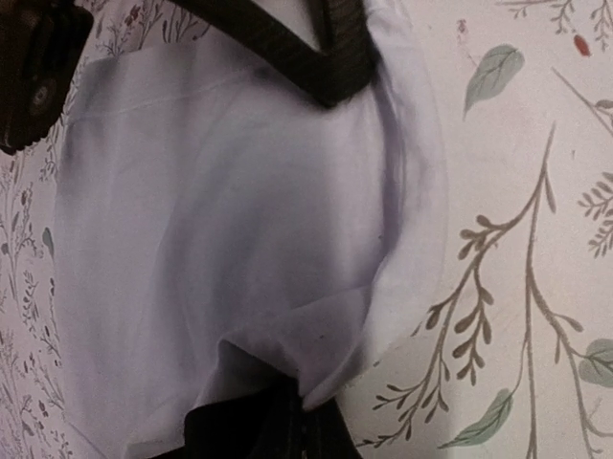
> Could you tell me the side and height adjustment to line the gripper up with the white cloth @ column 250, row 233?
Aligning the claw with the white cloth in the gripper frame takes 18mm left and 40mm up.
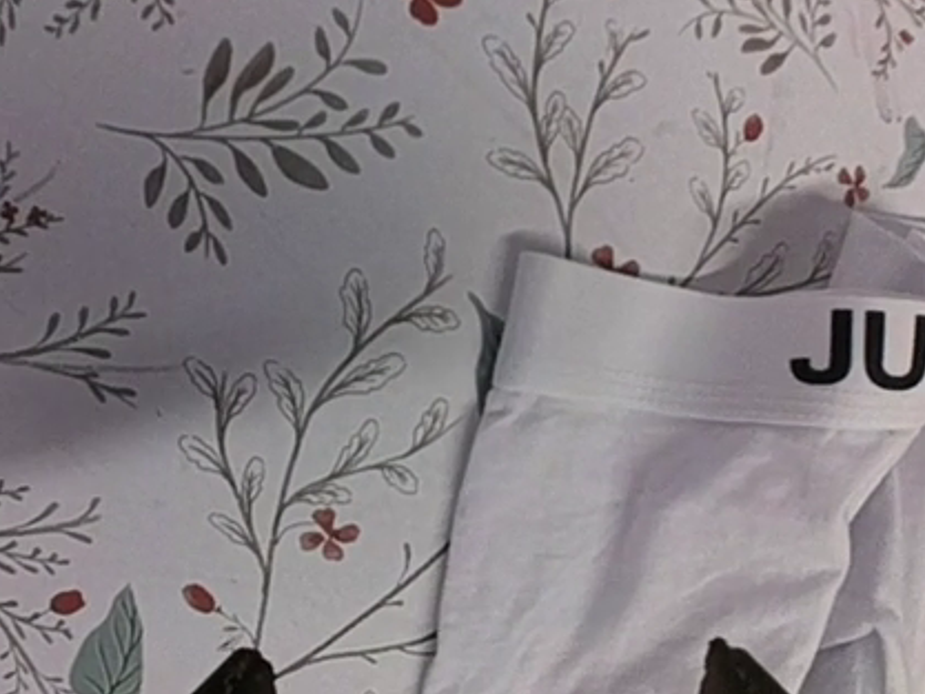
> Could you tell me the side and height adjustment to line the gripper up with the waistband @ column 832, row 360?
Aligning the claw with the waistband @ column 832, row 360 in the gripper frame takes 76mm right and 9mm up.
